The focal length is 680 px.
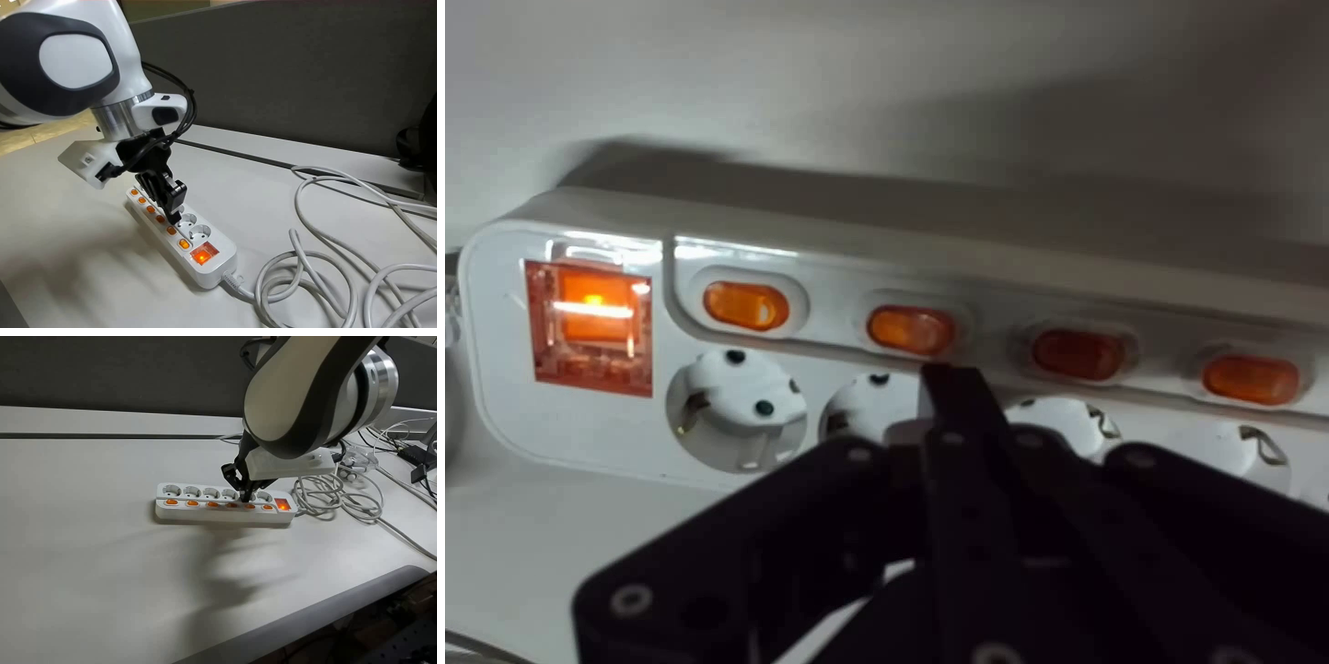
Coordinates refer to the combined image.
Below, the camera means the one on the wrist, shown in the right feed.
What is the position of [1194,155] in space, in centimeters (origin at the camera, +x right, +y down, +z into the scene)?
(8.2, -4.8, 19.0)

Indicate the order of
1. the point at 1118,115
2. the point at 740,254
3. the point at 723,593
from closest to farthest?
the point at 723,593
the point at 740,254
the point at 1118,115

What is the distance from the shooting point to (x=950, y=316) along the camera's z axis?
0.555 feet

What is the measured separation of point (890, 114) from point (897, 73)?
0.41 inches

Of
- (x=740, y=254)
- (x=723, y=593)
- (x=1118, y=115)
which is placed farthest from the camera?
(x=1118, y=115)

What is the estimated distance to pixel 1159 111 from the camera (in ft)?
0.607

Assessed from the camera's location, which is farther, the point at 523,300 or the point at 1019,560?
the point at 523,300

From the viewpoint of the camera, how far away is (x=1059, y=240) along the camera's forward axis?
200 mm

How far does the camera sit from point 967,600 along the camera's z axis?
0.078 meters

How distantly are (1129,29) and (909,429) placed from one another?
115mm

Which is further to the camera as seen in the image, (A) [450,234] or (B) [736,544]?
(A) [450,234]

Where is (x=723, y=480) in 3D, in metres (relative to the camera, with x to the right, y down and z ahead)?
(-0.048, 0.043, 0.192)

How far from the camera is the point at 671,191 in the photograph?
0.195 metres

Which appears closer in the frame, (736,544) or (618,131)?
(736,544)

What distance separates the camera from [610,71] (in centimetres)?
18.1

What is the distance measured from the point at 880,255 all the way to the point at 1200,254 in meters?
0.096

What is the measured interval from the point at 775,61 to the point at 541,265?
3.18 inches

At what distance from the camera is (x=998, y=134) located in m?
0.188

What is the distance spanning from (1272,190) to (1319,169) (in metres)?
0.012

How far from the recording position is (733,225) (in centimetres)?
17.5

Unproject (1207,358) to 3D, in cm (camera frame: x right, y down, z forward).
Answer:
(7.7, 0.6, 17.1)

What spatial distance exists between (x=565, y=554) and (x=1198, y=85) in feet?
0.867

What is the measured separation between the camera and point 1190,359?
0.564ft
